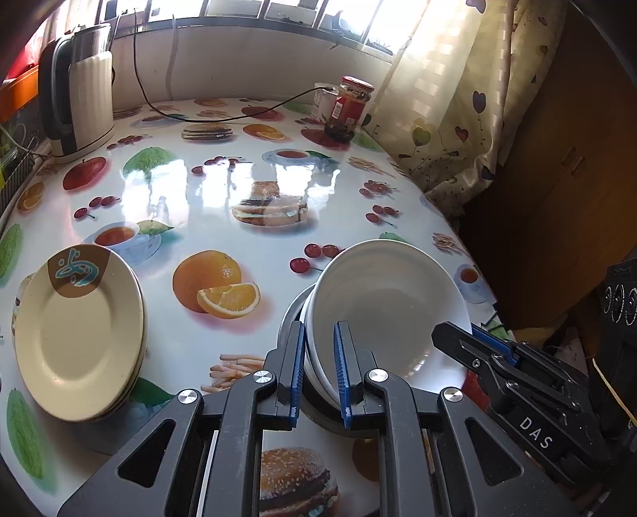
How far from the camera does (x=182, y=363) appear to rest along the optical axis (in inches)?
6.17

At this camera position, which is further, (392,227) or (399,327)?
(392,227)

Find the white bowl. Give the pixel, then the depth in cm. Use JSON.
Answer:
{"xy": [390, 302], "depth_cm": 16.1}

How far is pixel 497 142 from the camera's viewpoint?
1.381 feet

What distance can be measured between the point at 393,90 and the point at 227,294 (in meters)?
0.622

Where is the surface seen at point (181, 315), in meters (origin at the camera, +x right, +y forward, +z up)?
(-0.112, 0.178, -0.041)

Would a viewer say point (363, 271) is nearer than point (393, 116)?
Yes

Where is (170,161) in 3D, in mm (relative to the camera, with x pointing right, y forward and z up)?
(-208, 279, 150)

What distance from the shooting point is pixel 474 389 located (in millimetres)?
210

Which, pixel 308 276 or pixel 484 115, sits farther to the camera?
pixel 484 115

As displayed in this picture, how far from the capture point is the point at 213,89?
1.460 ft

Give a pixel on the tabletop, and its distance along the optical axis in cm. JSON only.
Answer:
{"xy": [247, 191], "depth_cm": 28.4}

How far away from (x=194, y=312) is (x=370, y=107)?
2.110ft

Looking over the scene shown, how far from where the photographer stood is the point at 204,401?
0.067 m

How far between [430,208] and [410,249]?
0.294m

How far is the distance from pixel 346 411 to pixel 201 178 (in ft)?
1.004

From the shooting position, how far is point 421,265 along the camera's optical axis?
15.7 cm

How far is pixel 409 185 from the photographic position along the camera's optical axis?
421mm

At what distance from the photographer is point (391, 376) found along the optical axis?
7.7cm
